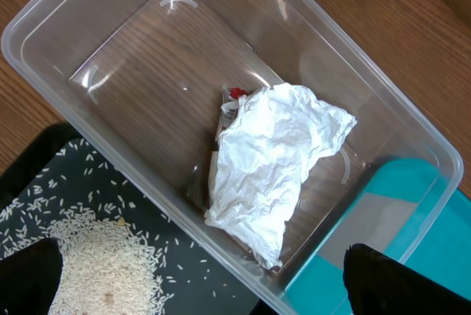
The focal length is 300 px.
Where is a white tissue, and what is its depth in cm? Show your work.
Pixel: (288, 130)
Opposite edges: (218, 141), (301, 185)
Size in pixels = √((301 - 218)² + (185 - 141)²) = 94 px
Actual size ≈ 8.0 cm
Distance from the camera = focal length × actual size / size in pixels = 300 × 8.0 / 94 = 25.5 cm
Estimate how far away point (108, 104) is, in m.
0.294
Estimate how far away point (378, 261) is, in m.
0.079
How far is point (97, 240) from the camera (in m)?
0.282
